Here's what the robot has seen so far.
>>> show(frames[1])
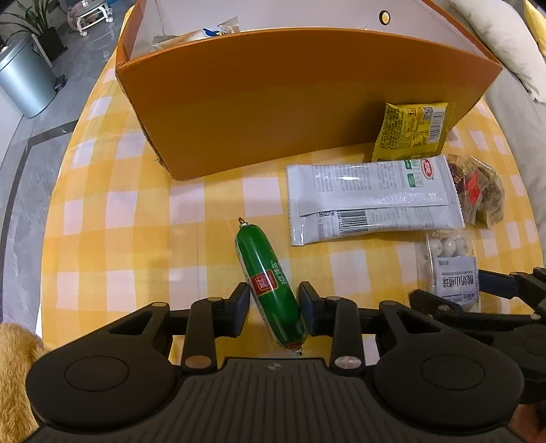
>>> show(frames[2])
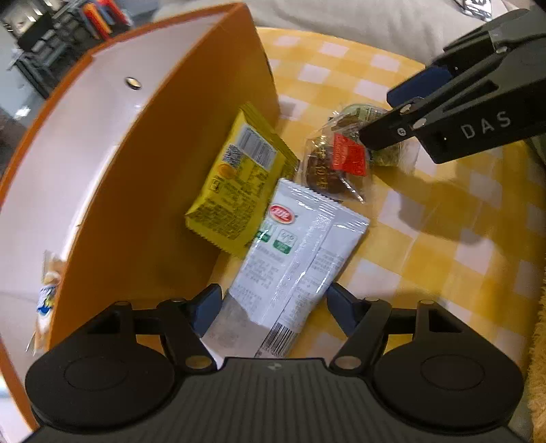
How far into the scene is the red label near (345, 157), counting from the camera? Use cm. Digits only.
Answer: 14.8
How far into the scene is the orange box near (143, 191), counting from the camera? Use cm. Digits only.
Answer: 10.6
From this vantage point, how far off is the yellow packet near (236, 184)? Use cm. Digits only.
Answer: 15.2
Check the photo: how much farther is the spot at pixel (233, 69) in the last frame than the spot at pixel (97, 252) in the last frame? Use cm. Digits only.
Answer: 4.9
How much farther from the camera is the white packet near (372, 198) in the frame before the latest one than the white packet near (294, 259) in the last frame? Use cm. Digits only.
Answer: 2.4
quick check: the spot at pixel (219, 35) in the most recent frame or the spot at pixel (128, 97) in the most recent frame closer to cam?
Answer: spot at pixel (219, 35) in the most recent frame
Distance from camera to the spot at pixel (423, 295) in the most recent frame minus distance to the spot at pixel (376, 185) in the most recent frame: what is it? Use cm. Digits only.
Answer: -2.9
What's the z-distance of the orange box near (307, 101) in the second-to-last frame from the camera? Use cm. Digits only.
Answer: 14.2
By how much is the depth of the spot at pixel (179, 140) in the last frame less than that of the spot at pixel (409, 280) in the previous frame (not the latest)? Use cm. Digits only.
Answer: 6.1
